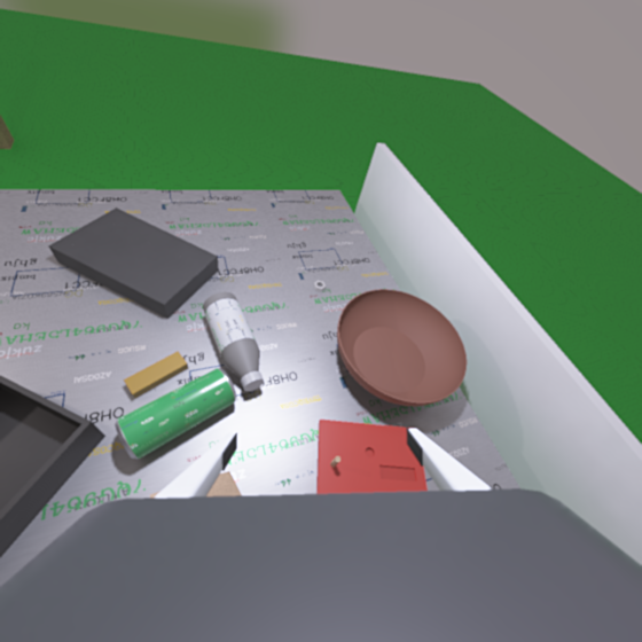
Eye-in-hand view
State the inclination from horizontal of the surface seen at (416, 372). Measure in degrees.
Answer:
0°
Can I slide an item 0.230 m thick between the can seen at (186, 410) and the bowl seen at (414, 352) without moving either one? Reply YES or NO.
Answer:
NO
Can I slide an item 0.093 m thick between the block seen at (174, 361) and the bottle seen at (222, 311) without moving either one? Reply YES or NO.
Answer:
NO
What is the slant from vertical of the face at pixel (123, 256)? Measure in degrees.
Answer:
90°
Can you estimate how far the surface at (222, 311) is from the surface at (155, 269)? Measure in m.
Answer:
0.148 m
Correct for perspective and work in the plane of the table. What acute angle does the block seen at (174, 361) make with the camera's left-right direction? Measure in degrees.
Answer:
43°
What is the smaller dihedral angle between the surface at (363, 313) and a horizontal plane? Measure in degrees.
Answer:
47°
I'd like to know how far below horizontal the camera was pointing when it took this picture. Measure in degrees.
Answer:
51°
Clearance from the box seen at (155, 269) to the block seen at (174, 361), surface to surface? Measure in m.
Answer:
0.073 m
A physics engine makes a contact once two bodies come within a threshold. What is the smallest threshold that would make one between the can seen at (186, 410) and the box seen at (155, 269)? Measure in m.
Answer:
0.135 m
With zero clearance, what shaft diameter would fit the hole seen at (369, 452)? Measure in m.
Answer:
0.014 m
